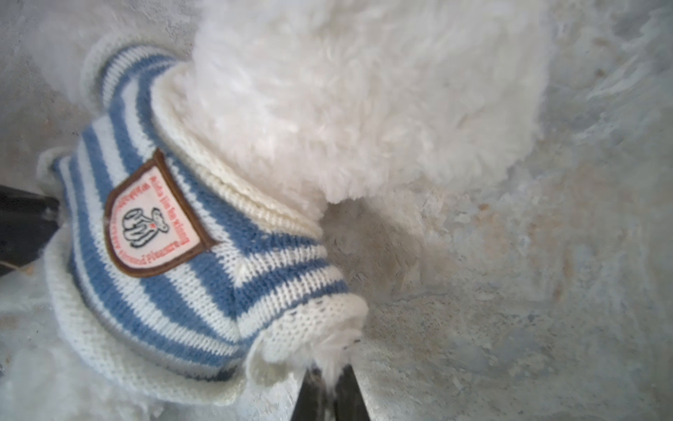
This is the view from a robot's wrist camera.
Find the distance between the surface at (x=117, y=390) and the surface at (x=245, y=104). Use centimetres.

I'd say 12.0 centimetres.

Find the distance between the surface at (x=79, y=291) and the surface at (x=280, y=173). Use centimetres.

I'd say 8.6 centimetres.

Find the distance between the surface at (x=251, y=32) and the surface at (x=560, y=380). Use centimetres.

I'd say 19.5 centimetres.

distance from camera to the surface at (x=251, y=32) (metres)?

The surface at (x=251, y=32) sits about 0.065 metres away.

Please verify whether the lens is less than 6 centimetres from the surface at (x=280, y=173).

No

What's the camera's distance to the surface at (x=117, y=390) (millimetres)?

It's 99 millimetres away.

